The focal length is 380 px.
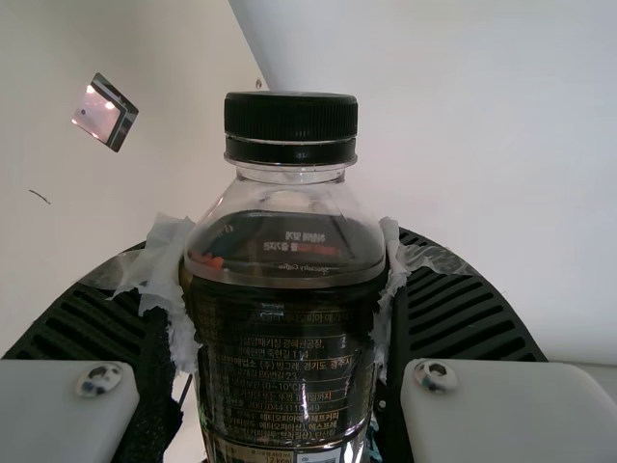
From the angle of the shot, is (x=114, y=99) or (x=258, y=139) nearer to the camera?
(x=258, y=139)

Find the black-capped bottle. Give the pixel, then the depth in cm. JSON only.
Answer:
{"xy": [289, 357], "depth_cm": 9.2}

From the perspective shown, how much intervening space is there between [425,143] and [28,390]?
0.700m

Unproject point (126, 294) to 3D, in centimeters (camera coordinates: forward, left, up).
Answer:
(9.4, 4.6, -1.7)

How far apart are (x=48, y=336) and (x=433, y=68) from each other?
0.569 meters

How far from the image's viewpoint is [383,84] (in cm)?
59.6

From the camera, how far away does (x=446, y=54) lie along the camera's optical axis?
50.6 centimetres

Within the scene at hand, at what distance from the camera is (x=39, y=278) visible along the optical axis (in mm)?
350

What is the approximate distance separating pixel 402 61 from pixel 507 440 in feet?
1.854

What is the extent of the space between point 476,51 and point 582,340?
117.6cm

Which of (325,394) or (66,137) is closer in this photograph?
(325,394)

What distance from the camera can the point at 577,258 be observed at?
2.761 ft

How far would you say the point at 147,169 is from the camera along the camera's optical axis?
0.446 m

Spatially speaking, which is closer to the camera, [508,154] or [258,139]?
[258,139]

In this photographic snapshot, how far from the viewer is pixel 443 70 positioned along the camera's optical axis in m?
0.533

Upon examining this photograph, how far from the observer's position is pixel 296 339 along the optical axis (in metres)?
0.091

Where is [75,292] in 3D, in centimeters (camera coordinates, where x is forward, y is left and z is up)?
(9.1, 5.7, -1.6)

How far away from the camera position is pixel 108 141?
378mm
